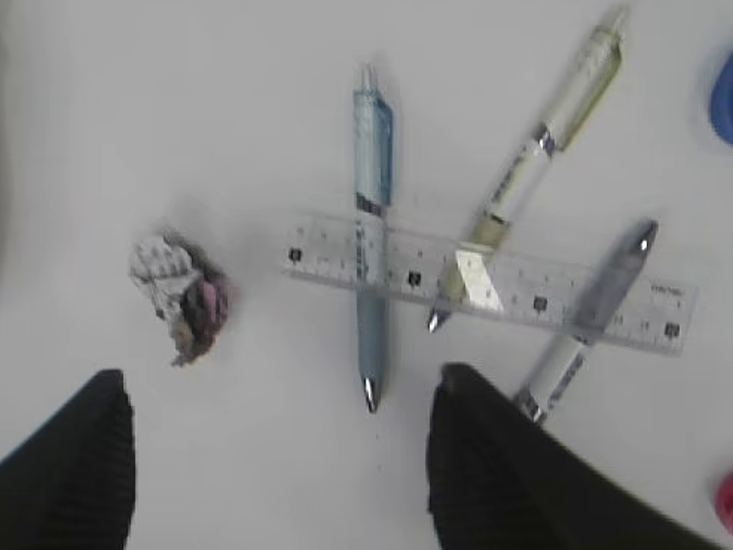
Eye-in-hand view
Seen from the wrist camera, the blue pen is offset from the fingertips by 4.2 centimetres to the right.
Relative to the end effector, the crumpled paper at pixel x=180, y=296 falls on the left.
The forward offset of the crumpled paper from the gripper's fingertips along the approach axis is 16.5 centimetres.
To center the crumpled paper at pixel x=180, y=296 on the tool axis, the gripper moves 3.7 centimetres to the left and 7.4 centimetres down.
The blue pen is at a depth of 30.2 centimetres.
